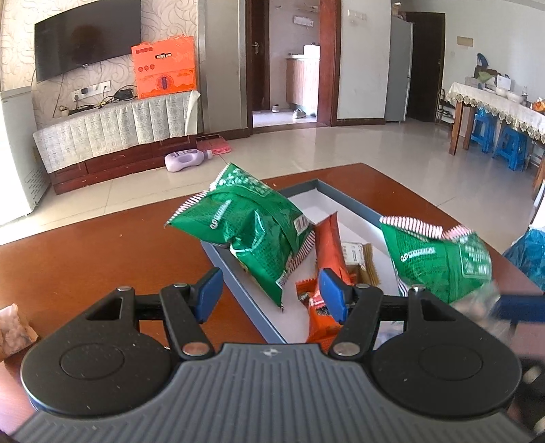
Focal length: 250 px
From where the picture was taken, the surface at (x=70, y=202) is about 1.264 m away.
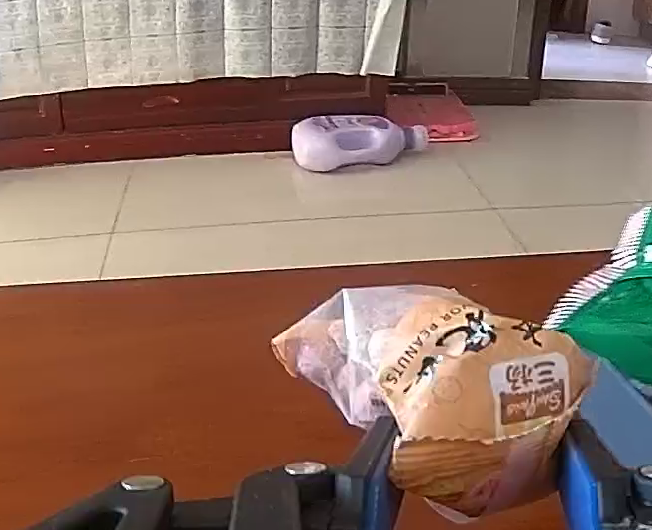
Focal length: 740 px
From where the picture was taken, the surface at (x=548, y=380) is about 0.128 m away.
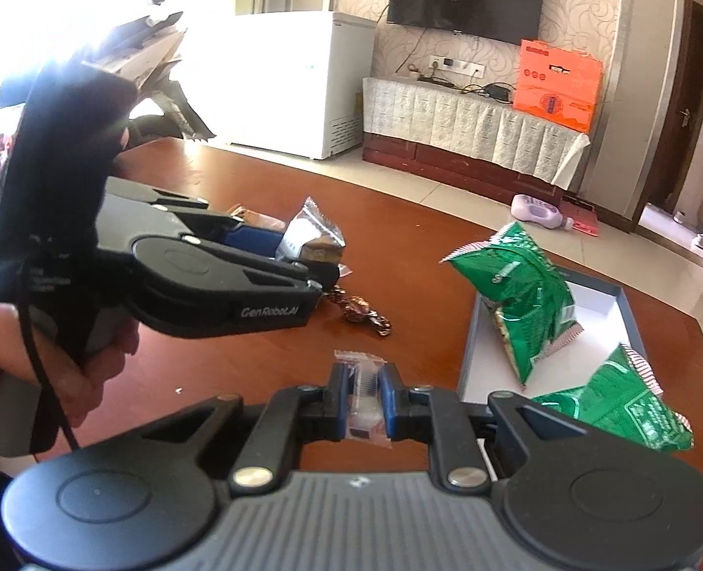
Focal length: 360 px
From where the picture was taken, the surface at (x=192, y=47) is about 1.761 m away.
